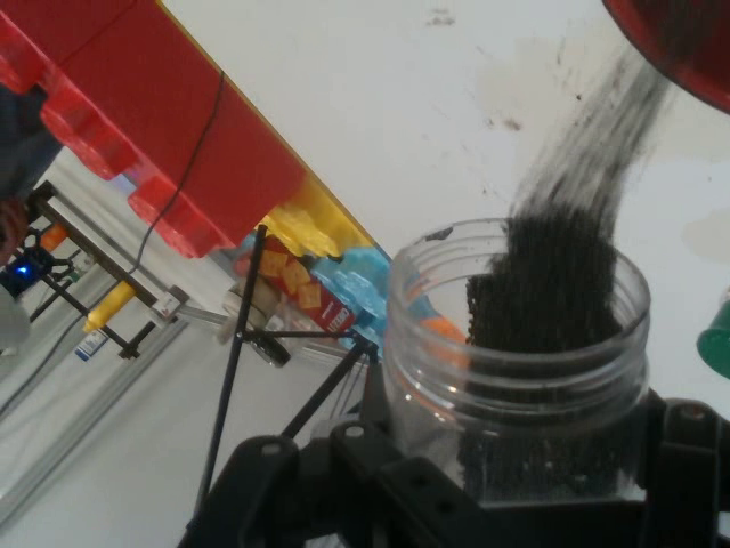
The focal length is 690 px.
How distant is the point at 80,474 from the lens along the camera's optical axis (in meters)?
2.33

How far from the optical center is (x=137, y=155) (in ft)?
2.82

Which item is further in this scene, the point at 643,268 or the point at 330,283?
the point at 330,283

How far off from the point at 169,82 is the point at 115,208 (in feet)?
2.57

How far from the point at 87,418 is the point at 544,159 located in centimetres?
237.8

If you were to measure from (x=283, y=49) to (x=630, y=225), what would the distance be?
295 millimetres

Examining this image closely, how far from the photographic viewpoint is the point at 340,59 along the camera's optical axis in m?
0.51

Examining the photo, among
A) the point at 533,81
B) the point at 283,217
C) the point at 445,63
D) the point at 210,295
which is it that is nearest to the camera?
the point at 533,81

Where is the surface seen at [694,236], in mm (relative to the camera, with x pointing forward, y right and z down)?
(410, 192, -21)

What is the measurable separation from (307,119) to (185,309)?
187.2cm

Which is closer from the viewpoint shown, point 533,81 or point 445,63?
point 533,81

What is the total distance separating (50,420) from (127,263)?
1.01 meters

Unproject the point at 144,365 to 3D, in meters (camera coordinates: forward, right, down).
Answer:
(2.472, -0.797, 0.335)

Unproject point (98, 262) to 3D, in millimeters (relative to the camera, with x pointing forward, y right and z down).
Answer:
(2040, -791, -29)

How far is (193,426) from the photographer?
2.13 m

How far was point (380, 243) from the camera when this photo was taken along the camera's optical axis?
719mm

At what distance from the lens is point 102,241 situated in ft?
6.70

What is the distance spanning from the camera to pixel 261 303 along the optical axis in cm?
112.4

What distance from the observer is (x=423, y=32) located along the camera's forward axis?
425 millimetres

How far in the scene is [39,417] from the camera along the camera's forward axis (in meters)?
2.76

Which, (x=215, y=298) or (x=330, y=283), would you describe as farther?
(x=215, y=298)

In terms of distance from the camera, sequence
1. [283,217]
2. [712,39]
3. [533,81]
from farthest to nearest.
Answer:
[283,217] → [533,81] → [712,39]

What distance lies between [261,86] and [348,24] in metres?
0.17
